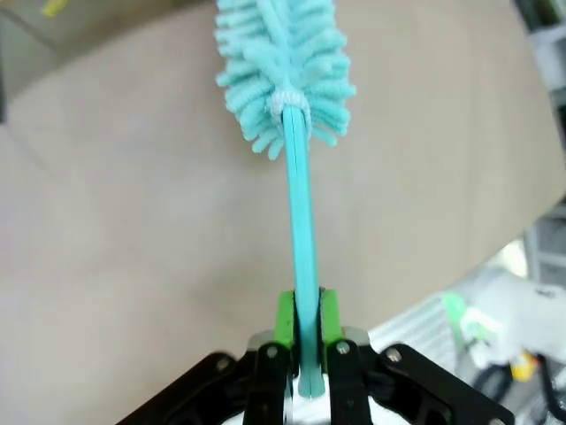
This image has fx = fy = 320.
**Question:** distance camera the teal fluffy duster near column 284, row 65
Use centimeters. Reply in plain English.
**Answer:** About 13.6 cm from the camera.

**Question:** distance camera the spot at column 138, row 297
Use centimeters. Reply in plain English.
**Answer:** About 29.9 cm from the camera.

**Question:** distance camera the spot at column 523, row 150
Use centimeters. Reply in plain English.
**Answer:** About 39.5 cm from the camera.

**Question:** distance camera the spot at column 122, row 399
Use centimeters. Reply in plain English.
**Answer:** About 29.8 cm from the camera.

**Question:** distance camera the spot at column 321, row 100
Use centimeters. Reply in plain English.
**Answer:** About 15.4 cm from the camera.

